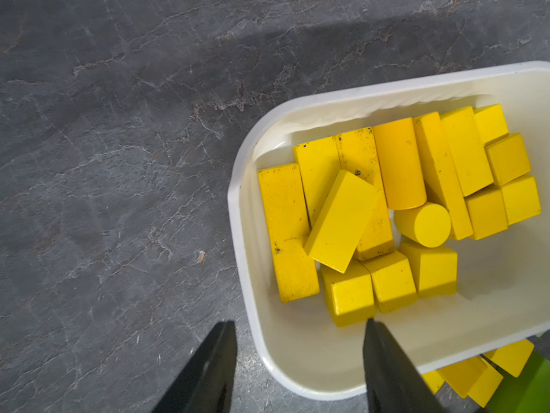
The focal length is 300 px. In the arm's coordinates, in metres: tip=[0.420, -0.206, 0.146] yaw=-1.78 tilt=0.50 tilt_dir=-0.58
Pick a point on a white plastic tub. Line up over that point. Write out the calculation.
White plastic tub: pixel (529, 273)
Going straight down, the gripper lands at: (264, 246)
Offset right in the picture ≈ 0.203 m
Offset up in the picture ≈ -0.024 m
Picture right, in the arm's axes = (cos(yaw), sin(yaw)) = (cos(-1.78), sin(-1.78)) = (-0.208, -0.978)
Picture up, in the arm's axes = (-sin(yaw), cos(yaw)) = (0.978, -0.208)
Move = offset right × picture right + offset up × picture up = 0.203 × (-0.208, -0.978) + (-0.024) × (0.978, -0.208) = (-0.066, -0.194) m
New position = tip + move = (0.420, -0.206) + (-0.066, -0.194) = (0.354, -0.400) m
Length of the move = √((-0.066)² + (-0.194)²) = 0.205 m
Lined up before the move (within 0.02 m)? 0.205 ≥ 0.02, so no
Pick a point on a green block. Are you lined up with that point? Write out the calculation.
Green block: pixel (524, 398)
Going straight down, the gripper lands at: (264, 246)
Offset right in the picture ≈ 0.209 m
Offset up in the picture ≈ -0.122 m
Picture right, in the arm's axes = (cos(yaw), sin(yaw)) = (cos(-1.78), sin(-1.78)) = (-0.208, -0.978)
Picture up, in the arm's axes = (-sin(yaw), cos(yaw)) = (0.978, -0.208)
Move = offset right × picture right + offset up × picture up = 0.209 × (-0.208, -0.978) + (-0.122) × (0.978, -0.208) = (-0.163, -0.179) m
New position = tip + move = (0.420, -0.206) + (-0.163, -0.179) = (0.257, -0.385) m
Length of the move = √((-0.163)² + (-0.179)²) = 0.242 m
Lined up (within 0.02 m)? 0.242 ≥ 0.02, so no
